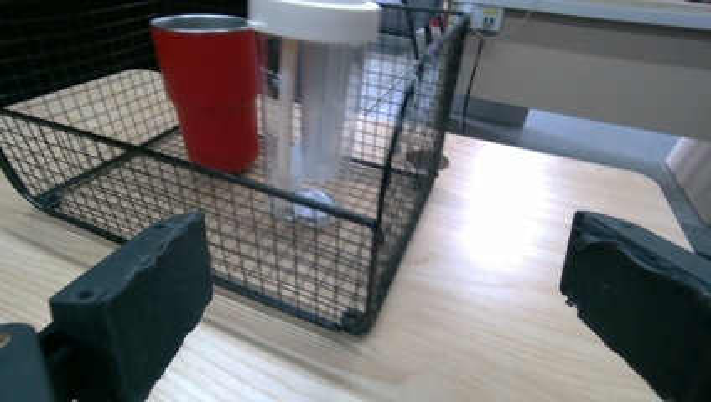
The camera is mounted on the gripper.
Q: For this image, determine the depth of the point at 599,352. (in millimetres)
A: 235
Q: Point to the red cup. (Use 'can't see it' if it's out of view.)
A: 208,87
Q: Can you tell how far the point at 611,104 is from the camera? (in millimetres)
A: 1386
